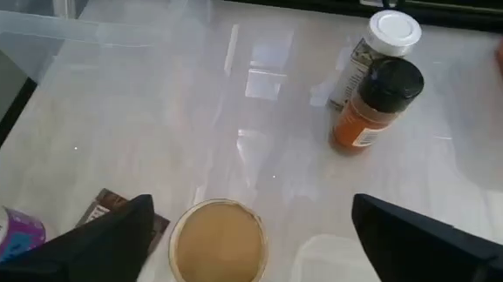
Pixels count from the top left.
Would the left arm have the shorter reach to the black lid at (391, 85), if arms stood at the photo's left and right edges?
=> No
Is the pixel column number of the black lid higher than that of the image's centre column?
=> Yes
